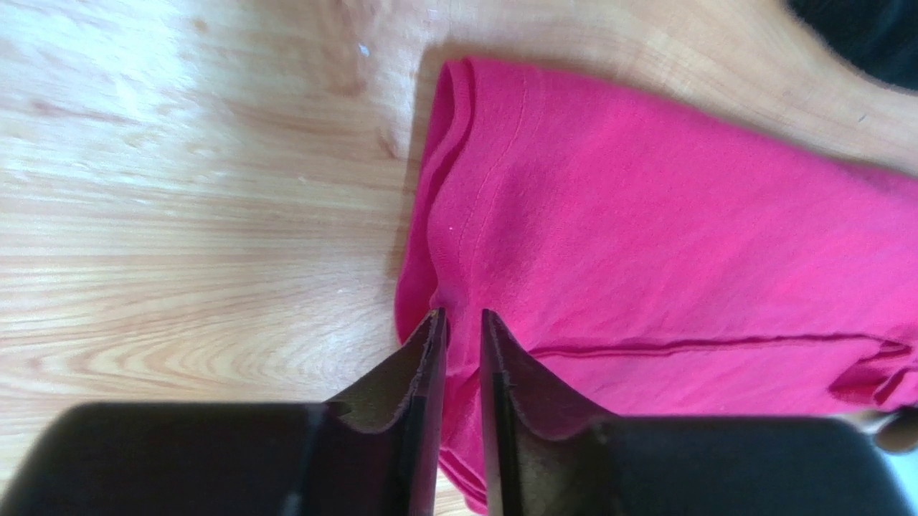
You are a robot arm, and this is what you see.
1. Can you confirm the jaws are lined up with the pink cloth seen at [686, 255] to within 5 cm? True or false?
False
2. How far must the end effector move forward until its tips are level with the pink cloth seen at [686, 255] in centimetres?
Roughly 5.5 cm
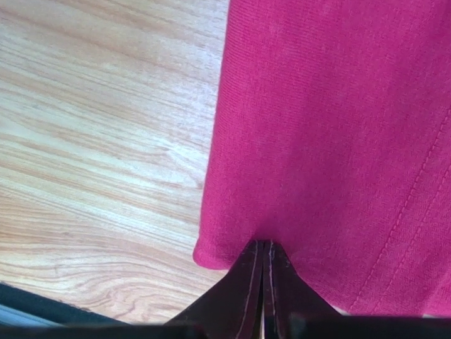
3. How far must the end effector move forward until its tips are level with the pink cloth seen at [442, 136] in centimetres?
Roughly 1.1 cm
